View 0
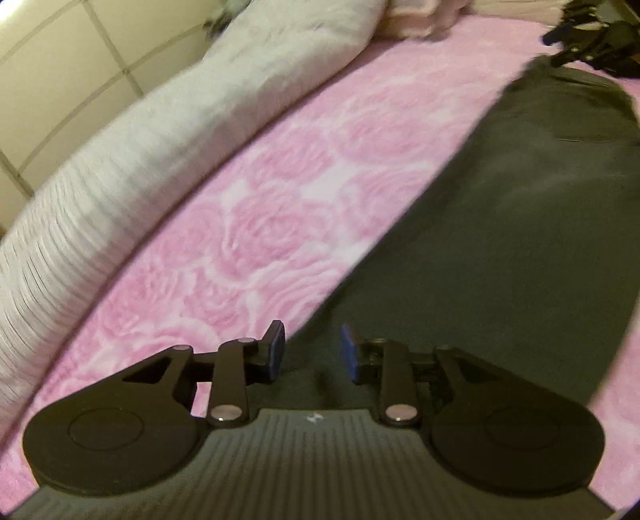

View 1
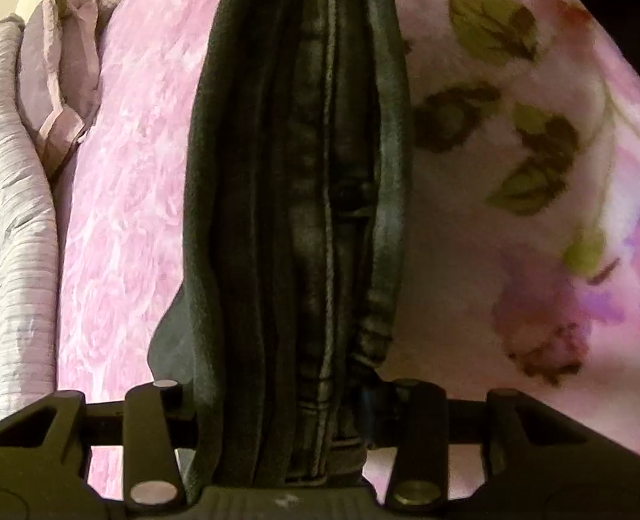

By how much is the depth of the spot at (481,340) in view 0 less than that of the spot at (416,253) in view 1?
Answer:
5.4 cm
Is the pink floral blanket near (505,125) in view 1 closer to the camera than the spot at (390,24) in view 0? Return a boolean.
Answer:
true
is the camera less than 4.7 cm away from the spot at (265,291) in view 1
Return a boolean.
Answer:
false
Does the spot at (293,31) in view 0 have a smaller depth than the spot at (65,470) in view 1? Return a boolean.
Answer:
false
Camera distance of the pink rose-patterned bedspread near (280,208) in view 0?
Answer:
33.4 cm
